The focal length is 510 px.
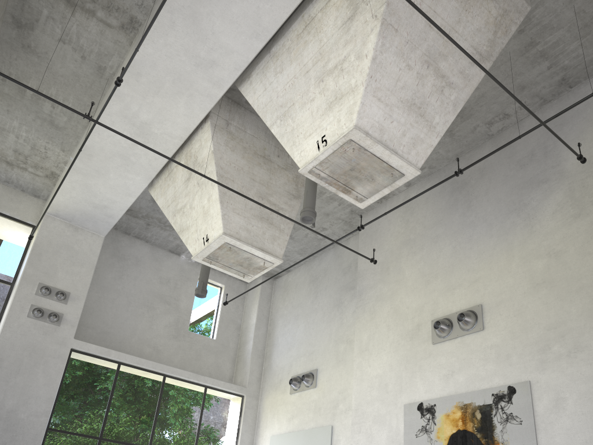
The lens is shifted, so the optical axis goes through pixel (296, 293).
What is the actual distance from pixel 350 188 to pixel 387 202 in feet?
15.1

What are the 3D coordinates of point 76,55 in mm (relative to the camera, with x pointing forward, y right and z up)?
(8673, -3757, 4045)

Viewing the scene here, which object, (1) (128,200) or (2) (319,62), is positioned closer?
(2) (319,62)

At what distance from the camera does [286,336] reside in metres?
13.7

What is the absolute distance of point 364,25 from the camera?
5992mm

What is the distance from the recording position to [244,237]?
27.6 ft

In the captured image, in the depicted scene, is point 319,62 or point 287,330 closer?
point 319,62

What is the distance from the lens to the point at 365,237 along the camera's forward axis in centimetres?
1160

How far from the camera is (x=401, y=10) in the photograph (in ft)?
19.2

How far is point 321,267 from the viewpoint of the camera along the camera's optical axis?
13506 millimetres

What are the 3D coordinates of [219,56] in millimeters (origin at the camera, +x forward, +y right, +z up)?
(7530, -1136, 3504)

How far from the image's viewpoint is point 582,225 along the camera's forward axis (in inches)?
291

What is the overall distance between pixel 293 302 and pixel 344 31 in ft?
28.1

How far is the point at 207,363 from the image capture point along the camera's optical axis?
14036 mm

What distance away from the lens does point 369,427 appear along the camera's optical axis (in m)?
9.47

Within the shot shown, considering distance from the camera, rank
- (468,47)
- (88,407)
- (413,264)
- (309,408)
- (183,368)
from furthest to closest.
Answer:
(88,407) > (183,368) > (309,408) > (413,264) > (468,47)

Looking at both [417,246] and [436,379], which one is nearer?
[436,379]

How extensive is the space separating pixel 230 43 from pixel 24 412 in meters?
8.09

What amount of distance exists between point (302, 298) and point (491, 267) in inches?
243

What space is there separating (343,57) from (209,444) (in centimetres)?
3250

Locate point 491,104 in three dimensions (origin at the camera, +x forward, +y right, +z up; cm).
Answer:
(879, 338, 326)

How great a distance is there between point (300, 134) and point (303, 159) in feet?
1.18

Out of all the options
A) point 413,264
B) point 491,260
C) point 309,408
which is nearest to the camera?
point 491,260
